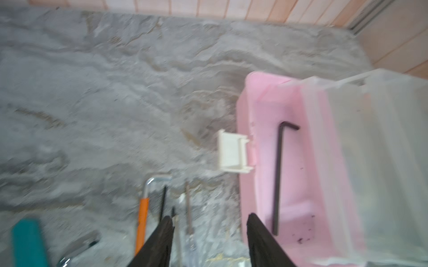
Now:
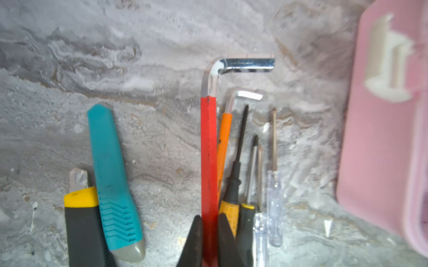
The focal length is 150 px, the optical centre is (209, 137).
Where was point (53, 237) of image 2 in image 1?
out of view
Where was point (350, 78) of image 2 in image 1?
hidden
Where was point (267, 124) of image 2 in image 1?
[182, 195]
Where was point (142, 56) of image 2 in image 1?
[69, 164]
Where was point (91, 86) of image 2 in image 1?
[17, 201]
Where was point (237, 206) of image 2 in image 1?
out of view
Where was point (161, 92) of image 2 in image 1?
[88, 191]
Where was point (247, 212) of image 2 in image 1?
out of view
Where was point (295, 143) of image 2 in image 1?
[206, 204]
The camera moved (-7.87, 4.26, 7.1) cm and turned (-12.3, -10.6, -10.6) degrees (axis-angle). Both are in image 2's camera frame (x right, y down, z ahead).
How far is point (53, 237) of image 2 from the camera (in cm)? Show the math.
Match in image 1: out of view, so can't triangulate
Depth by eye ≈ 15.9 cm
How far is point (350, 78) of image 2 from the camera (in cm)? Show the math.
Match in image 1: hidden, so can't triangulate
Depth by eye ≈ 19.7 cm
